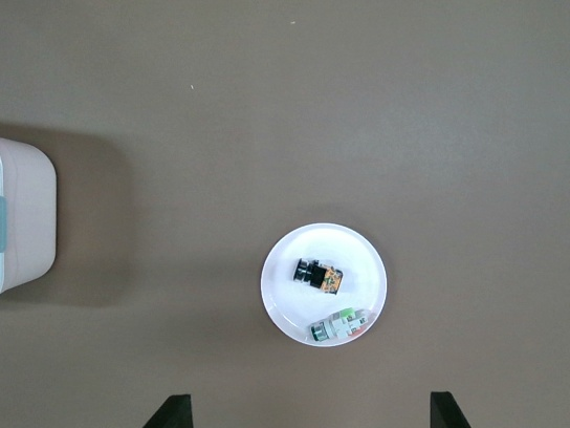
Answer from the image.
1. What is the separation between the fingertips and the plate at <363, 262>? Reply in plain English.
Measured at the fingertips, my distance to the plate at <363, 262> is 0.445 metres.
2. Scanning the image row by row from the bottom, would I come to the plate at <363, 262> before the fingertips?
No.
